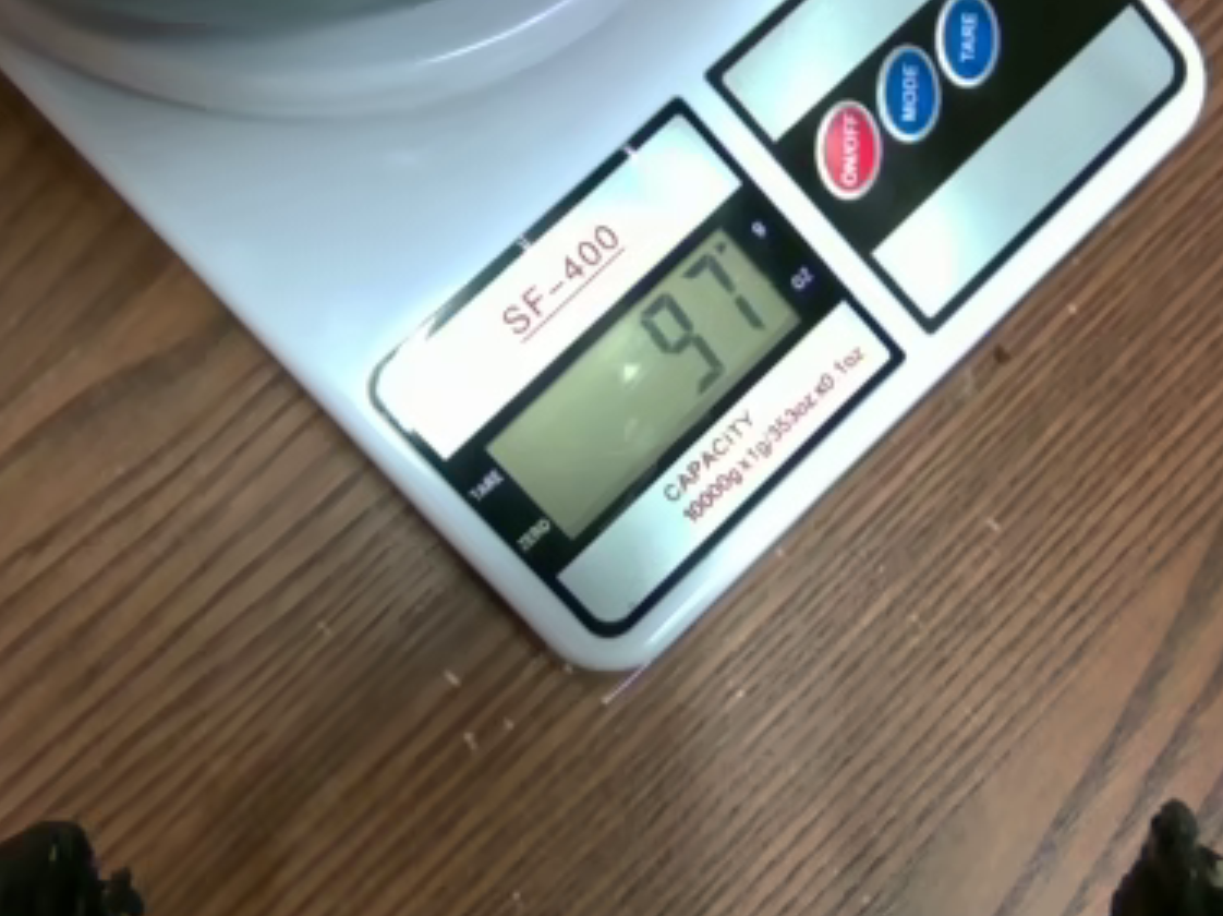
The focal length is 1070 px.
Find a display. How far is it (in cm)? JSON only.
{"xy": [685, 341], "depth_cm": 16.8}
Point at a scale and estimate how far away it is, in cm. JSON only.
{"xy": [613, 211], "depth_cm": 16.6}
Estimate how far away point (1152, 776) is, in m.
0.187
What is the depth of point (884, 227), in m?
0.173
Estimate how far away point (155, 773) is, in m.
0.173
